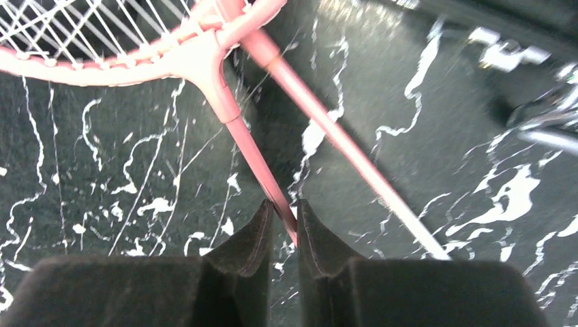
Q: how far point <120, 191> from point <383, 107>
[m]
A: Roughly 0.147 m
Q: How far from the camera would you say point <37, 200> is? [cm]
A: Roughly 16.6 cm
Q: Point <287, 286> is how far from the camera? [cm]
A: Roughly 20.6 cm
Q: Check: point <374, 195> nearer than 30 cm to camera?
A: Yes
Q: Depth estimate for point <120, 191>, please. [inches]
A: Roughly 6.4 in
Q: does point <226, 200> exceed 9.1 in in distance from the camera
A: No
